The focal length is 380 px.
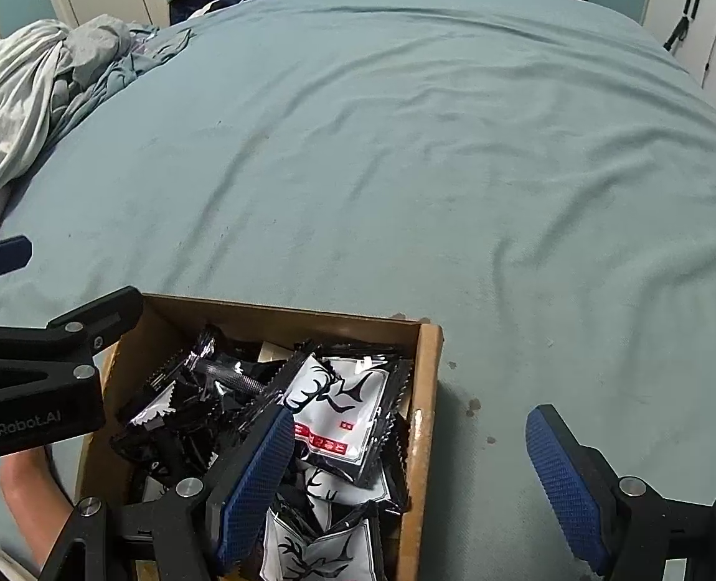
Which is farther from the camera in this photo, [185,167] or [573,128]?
[185,167]

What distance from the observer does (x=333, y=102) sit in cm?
33.2

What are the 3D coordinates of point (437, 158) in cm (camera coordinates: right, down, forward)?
(5.6, -9.8, 26.8)

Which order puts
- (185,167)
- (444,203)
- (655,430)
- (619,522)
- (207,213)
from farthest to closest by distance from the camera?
(185,167) > (207,213) > (444,203) > (655,430) > (619,522)

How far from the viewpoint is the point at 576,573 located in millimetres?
117

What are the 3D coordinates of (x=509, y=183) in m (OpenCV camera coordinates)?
(0.103, -0.076, 0.246)

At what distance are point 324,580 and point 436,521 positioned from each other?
6.8 centimetres

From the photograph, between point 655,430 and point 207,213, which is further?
point 207,213

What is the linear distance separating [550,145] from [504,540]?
278mm

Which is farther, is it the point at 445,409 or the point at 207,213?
the point at 207,213

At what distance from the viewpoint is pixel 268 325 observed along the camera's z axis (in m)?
0.160

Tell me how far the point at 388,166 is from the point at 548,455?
0.228 metres

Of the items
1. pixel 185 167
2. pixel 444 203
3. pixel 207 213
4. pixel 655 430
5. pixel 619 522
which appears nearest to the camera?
pixel 619 522

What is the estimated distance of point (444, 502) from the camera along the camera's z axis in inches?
5.79

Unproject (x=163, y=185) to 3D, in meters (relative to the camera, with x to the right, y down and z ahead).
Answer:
(-0.175, -0.094, 0.303)

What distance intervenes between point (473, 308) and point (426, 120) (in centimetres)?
18.2

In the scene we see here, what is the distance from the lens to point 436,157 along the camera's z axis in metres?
0.269

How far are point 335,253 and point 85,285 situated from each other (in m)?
0.209

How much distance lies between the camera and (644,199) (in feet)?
0.735

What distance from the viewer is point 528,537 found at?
13.2 cm

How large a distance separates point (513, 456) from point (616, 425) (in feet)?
0.188

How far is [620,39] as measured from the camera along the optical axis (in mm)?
415

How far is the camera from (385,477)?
4.48 inches
